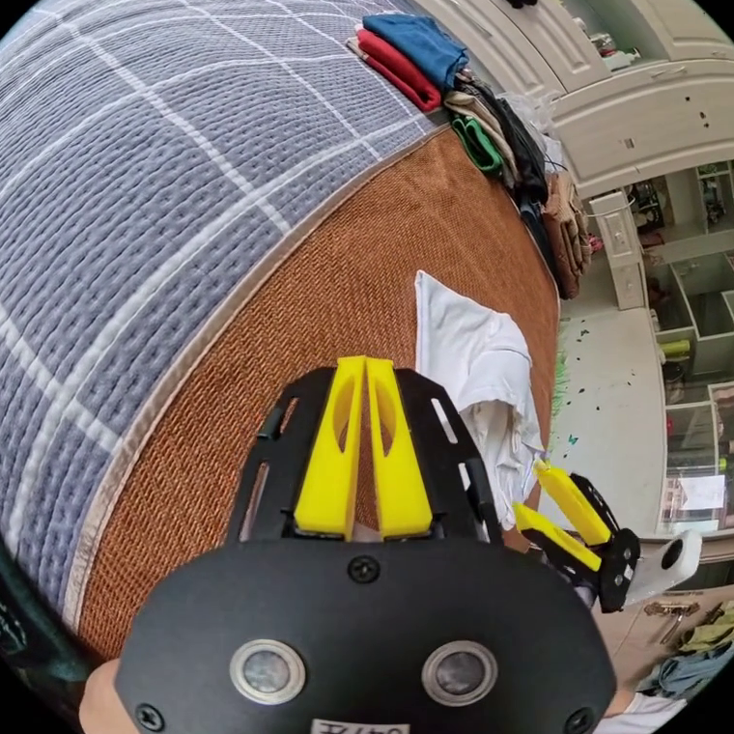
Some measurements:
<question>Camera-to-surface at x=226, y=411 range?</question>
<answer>About 202 mm</answer>
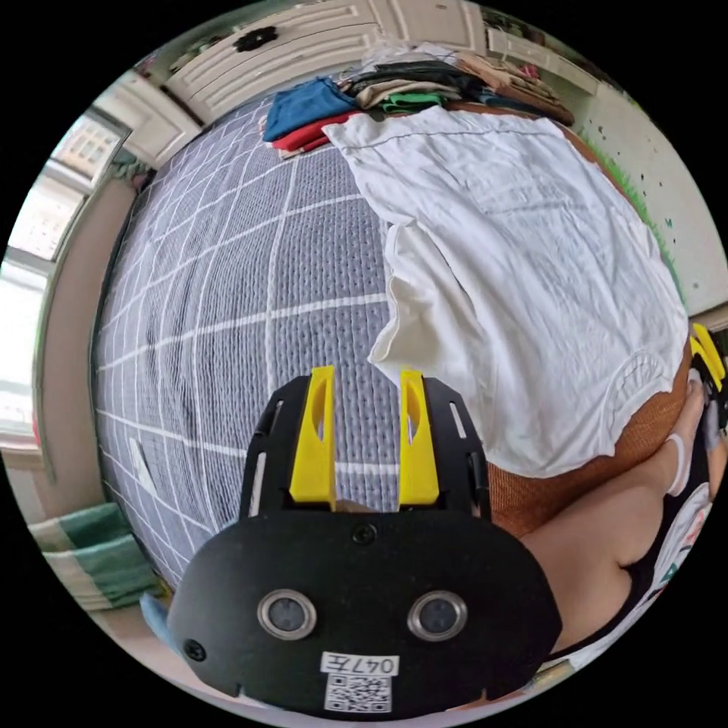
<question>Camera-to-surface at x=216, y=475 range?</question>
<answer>About 351 mm</answer>
